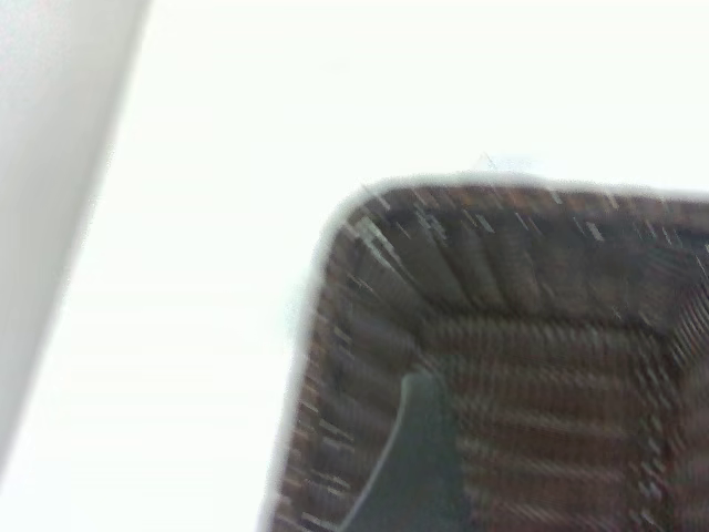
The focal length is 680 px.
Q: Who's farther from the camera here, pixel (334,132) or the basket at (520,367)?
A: Pixel (334,132) is the farther one.
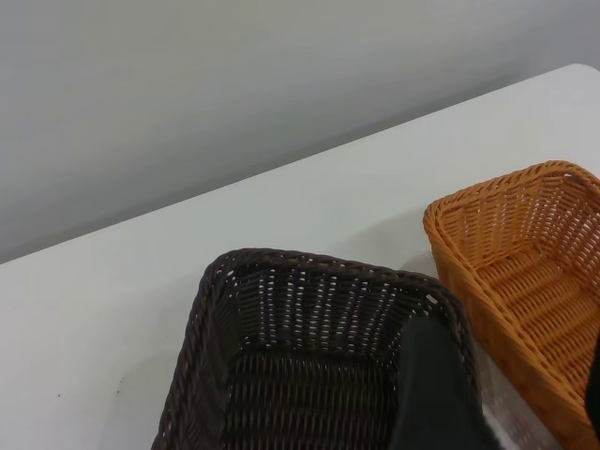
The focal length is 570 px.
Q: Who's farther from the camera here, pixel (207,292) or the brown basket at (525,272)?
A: The brown basket at (525,272) is the farther one.
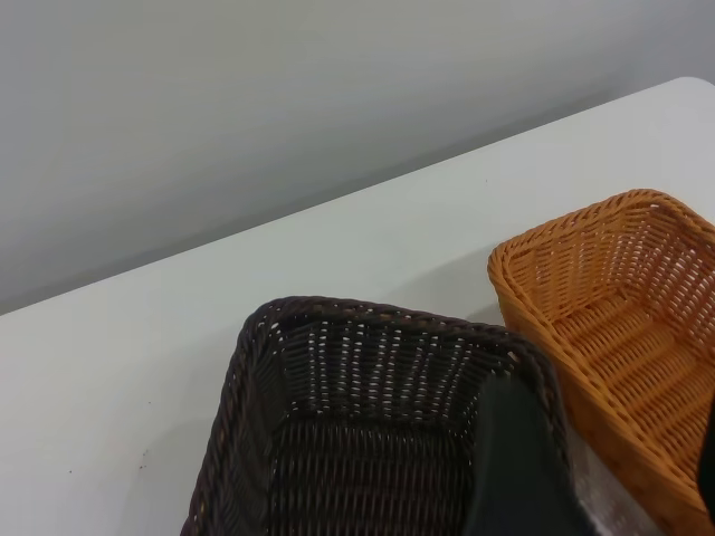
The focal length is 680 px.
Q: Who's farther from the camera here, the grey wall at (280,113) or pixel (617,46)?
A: Pixel (617,46) is the farther one.
